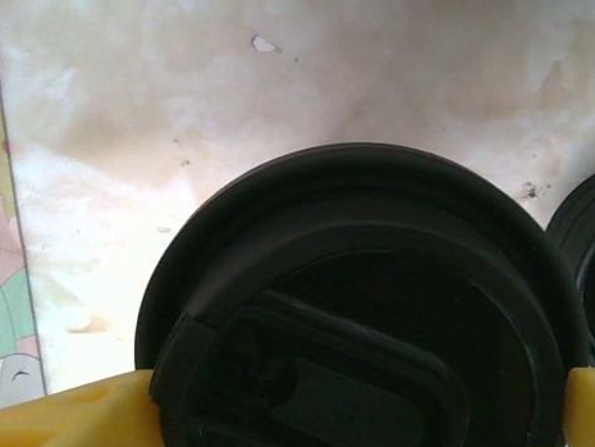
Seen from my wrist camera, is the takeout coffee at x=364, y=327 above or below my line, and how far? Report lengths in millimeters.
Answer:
It's 17 mm up.
